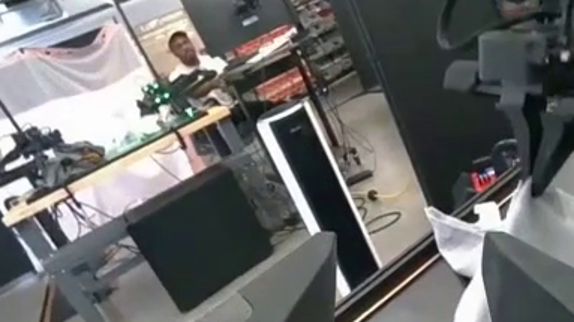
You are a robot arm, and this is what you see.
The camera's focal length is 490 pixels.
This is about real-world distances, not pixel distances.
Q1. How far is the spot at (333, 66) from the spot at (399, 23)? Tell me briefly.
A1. roughly 13.2 ft

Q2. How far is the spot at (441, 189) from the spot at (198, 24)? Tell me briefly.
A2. roughly 6.4 ft

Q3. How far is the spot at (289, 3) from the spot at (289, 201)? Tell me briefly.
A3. roughly 4.2 ft

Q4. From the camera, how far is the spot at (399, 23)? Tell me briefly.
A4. About 5.5 ft.

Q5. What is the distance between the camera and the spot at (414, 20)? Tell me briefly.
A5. The spot at (414, 20) sits about 5.5 ft away.

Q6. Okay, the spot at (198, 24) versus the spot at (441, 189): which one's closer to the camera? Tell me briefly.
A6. The spot at (441, 189) is nearer the lens.

